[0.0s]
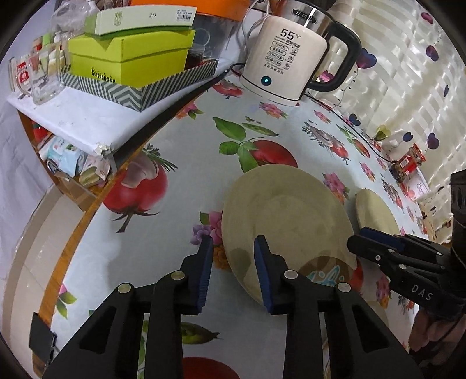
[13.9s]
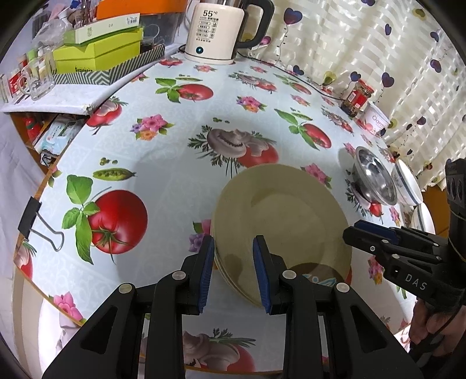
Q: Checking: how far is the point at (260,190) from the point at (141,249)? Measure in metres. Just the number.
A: 0.12
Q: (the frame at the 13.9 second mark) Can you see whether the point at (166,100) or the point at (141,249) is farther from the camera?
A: point at (166,100)
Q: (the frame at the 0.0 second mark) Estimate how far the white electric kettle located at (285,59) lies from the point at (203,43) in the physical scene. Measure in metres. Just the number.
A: 0.21
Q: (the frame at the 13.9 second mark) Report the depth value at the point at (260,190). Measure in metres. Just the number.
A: 0.16
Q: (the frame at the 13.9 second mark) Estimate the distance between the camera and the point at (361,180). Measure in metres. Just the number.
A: 0.24
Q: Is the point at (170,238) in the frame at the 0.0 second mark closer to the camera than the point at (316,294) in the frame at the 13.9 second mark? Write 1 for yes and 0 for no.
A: 0
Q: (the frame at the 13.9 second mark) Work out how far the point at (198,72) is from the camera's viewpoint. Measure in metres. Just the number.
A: 0.33
